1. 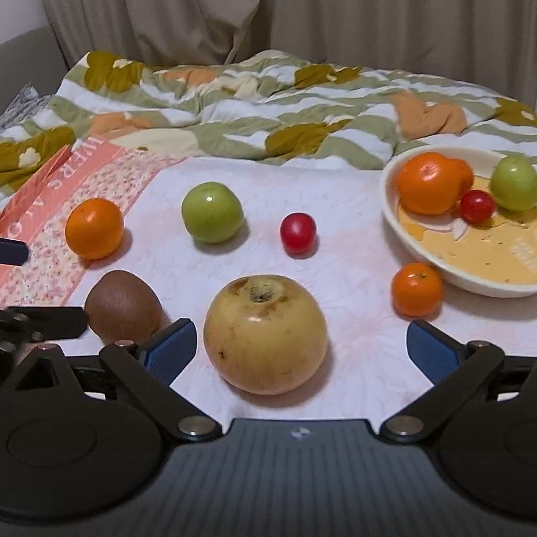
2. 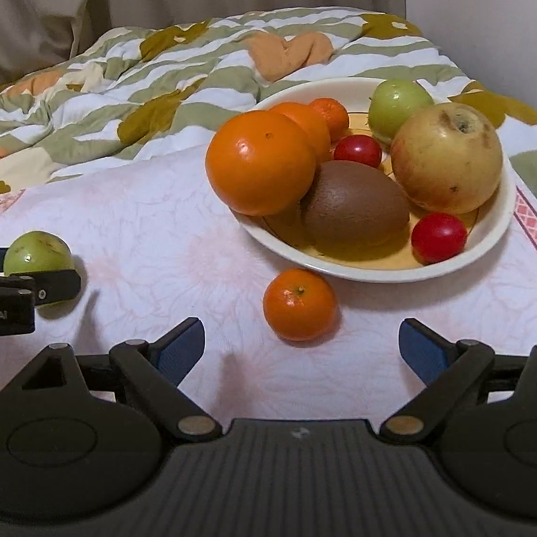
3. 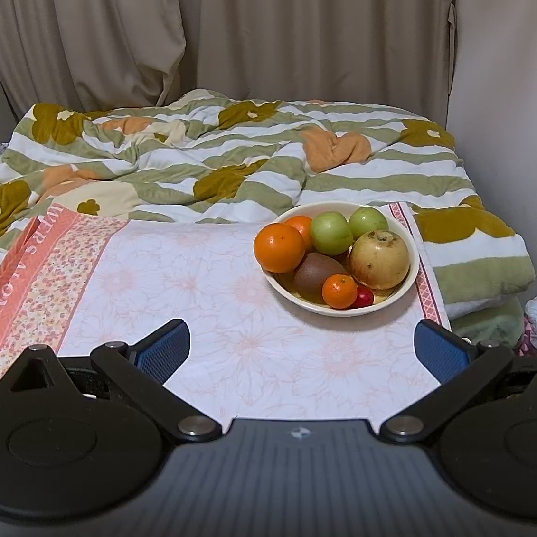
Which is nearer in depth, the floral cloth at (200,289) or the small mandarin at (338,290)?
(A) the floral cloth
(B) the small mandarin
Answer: B
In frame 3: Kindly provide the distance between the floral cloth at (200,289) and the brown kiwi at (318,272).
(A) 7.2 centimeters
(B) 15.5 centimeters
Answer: B
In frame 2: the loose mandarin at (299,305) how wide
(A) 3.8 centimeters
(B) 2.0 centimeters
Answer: A
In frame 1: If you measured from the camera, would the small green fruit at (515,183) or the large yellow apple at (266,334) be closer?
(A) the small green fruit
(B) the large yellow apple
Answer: B
